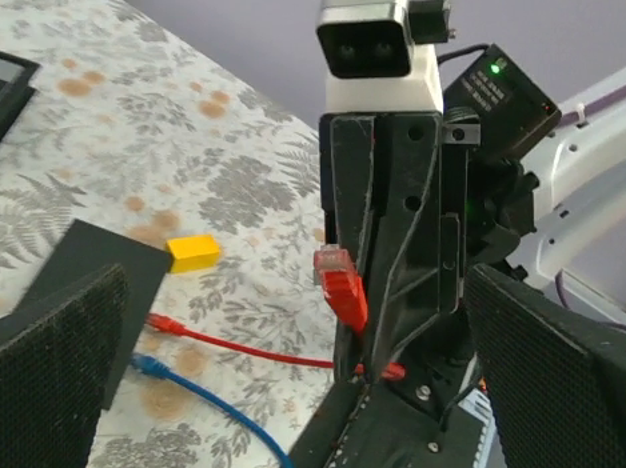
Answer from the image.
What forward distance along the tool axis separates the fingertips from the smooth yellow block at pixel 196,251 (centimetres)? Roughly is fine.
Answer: 25 cm
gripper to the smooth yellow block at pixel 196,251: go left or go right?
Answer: left
